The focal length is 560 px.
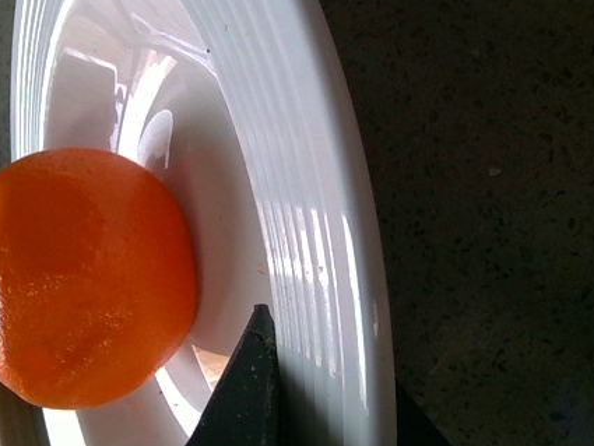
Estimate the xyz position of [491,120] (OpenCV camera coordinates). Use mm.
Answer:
(44, -23, 130)

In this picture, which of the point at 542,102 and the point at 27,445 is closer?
the point at 542,102

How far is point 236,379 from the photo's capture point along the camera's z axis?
81 millimetres

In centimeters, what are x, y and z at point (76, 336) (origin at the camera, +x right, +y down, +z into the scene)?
(-5.4, 2.7, 13.2)

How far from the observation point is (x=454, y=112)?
0.13m

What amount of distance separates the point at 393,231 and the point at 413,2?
0.06 meters

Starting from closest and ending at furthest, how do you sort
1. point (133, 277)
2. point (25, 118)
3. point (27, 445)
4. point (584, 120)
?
1. point (584, 120)
2. point (133, 277)
3. point (25, 118)
4. point (27, 445)

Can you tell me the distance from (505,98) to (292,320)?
0.08 metres

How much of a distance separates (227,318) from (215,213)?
1.15 inches

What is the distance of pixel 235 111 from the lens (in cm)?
8.1

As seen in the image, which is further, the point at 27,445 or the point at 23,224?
the point at 27,445

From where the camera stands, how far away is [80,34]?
0.16m

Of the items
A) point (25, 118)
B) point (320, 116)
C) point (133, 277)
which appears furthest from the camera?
point (25, 118)

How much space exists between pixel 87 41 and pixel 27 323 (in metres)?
0.09

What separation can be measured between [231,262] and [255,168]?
0.245 feet

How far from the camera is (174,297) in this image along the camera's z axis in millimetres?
148

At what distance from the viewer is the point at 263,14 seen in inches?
2.65

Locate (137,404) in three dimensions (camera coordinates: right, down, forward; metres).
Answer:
(-0.052, 0.059, 0.181)

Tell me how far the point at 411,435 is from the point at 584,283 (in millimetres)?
69

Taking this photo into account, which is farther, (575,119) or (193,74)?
(193,74)

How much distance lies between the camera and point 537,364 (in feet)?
0.42

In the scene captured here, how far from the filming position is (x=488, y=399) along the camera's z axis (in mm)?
136

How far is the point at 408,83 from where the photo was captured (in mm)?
140
